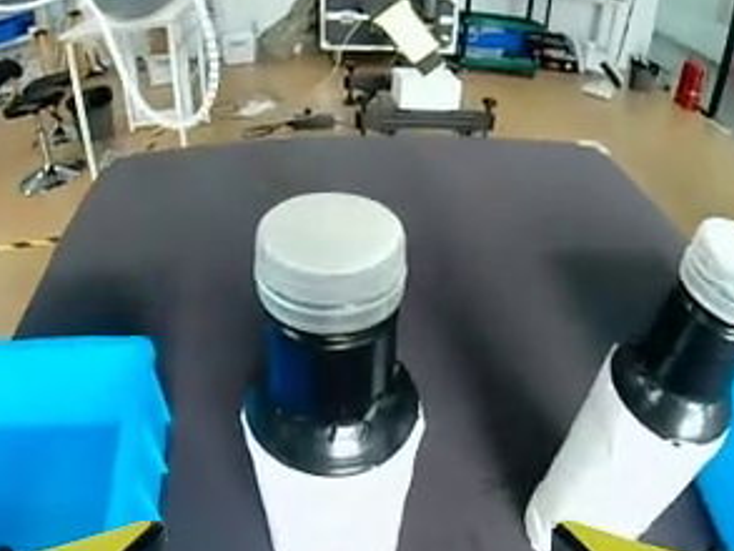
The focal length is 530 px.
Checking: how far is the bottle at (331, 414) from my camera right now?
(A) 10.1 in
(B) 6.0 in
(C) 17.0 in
(B) 6.0 in
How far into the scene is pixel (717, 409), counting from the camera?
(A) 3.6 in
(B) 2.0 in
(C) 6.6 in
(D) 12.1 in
(C) 6.6 in
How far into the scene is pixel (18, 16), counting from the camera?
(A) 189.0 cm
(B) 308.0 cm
(B) 308.0 cm
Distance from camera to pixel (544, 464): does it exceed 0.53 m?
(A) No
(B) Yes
(A) No
